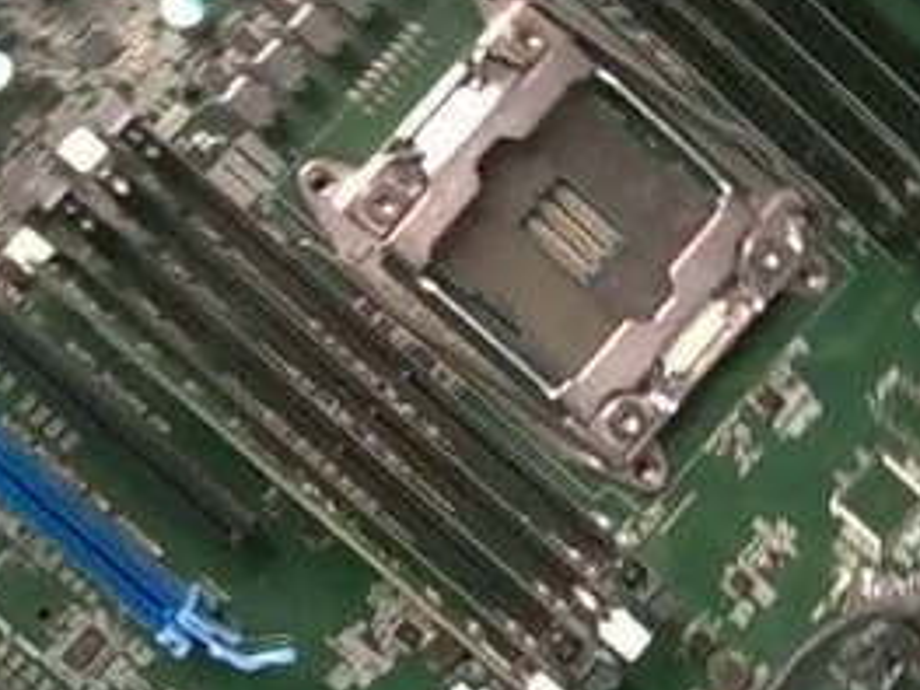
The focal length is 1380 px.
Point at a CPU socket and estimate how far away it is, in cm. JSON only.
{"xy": [543, 215], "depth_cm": 29.9}
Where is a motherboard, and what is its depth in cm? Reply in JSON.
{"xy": [411, 250], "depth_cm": 28.9}
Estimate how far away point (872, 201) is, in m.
0.302
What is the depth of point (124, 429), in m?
0.283
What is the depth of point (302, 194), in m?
0.296
